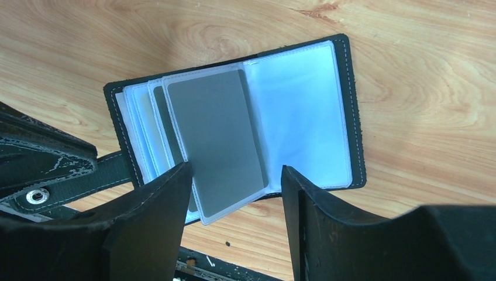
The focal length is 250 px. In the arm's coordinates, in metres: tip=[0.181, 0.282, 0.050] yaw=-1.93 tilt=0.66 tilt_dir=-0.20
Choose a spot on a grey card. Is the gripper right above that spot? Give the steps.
Grey card: pixel (216, 146)
Going straight down, the gripper lands at: (239, 162)
Error right in the image ≈ -0.013 m
Error up in the image ≈ 0.012 m
Image right, in the arm's axes = (cos(yaw), sin(yaw)) = (cos(-1.93), sin(-1.93)) = (-0.352, -0.936)
Image up, in the arm's axes = (-sin(yaw), cos(yaw)) = (0.936, -0.352)
Move = error right × image right + error up × image up = -0.013 × (-0.352, -0.936) + 0.012 × (0.936, -0.352) = (0.016, 0.008) m
Goal = tip + move = (0.181, 0.282) + (0.016, 0.008) = (0.197, 0.290) m
Length of the move = √(0.016² + 0.008²) = 0.018 m
Lined up (within 0.02 m)? 0.018 < 0.02, so yes
